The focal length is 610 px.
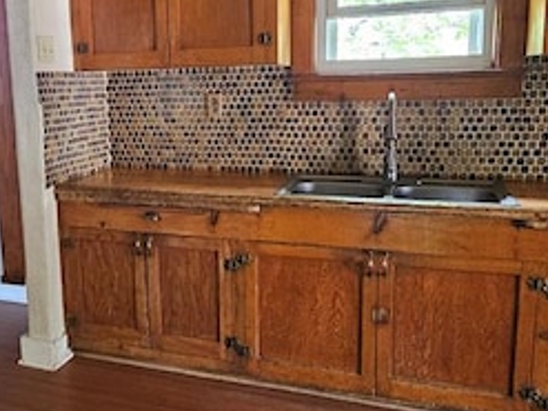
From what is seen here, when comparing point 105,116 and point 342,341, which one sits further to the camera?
point 105,116

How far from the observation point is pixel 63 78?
103 inches

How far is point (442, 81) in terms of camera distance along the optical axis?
2630 millimetres

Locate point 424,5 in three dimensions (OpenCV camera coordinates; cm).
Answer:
(60, -82, 260)

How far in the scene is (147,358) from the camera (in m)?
2.68

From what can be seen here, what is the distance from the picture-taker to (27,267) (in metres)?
2.61

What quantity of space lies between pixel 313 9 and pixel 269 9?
0.91ft

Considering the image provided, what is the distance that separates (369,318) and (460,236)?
0.45 m

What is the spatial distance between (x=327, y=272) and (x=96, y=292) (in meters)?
1.04

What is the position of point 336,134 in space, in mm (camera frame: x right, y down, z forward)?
(257, -321, 2792)

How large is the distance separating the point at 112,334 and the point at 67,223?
1.77ft

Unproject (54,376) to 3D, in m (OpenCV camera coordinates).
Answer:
(-0.97, 0.75, 2.58)

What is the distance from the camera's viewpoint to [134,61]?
8.57 ft

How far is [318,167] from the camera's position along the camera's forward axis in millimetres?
2836

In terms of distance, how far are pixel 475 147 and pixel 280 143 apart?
2.66 ft

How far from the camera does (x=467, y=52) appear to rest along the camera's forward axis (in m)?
2.62

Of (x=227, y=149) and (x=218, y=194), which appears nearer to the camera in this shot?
(x=218, y=194)

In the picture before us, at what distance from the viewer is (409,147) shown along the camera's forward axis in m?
2.75

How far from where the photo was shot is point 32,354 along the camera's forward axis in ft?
8.72

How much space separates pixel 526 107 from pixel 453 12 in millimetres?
479
